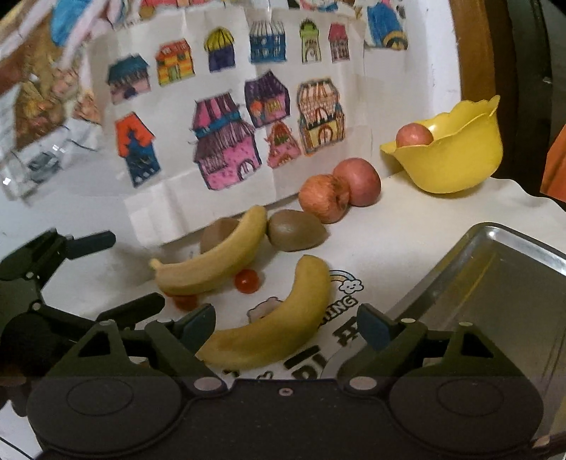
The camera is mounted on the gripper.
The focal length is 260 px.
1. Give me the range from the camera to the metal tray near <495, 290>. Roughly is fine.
I'd say 0.20 m.
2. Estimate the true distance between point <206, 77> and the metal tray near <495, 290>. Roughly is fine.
~0.38 m
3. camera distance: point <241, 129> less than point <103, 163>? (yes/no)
No
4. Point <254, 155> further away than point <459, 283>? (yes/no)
Yes
